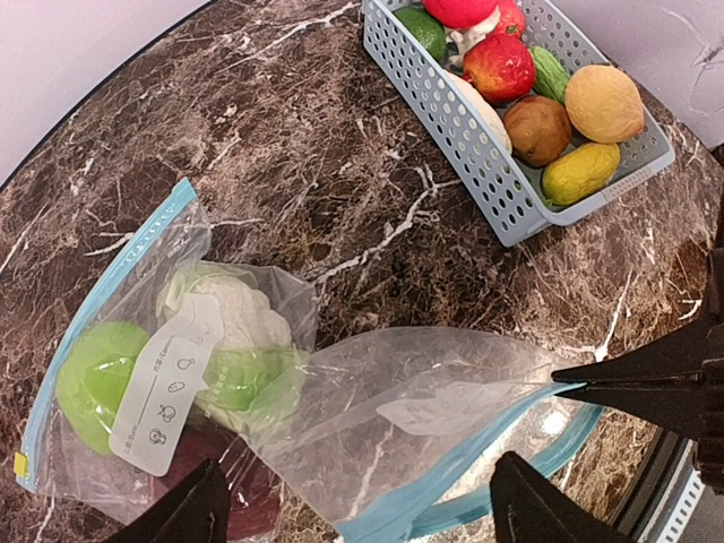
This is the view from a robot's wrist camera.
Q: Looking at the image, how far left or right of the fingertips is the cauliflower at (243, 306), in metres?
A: Left: 0.06 m
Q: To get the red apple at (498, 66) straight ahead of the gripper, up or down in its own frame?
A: Up
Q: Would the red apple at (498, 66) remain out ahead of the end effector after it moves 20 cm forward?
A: Yes
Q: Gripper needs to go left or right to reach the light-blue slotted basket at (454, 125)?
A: Right
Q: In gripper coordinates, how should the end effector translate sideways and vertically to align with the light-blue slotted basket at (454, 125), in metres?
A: Right: 0.08 m / up: 0.08 m
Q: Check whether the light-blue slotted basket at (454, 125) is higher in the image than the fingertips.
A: Yes
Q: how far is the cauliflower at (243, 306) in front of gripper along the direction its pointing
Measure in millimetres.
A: 119 mm
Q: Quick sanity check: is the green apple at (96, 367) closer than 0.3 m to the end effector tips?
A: Yes
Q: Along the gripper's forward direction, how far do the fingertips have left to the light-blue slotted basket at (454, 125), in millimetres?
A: 258 mm
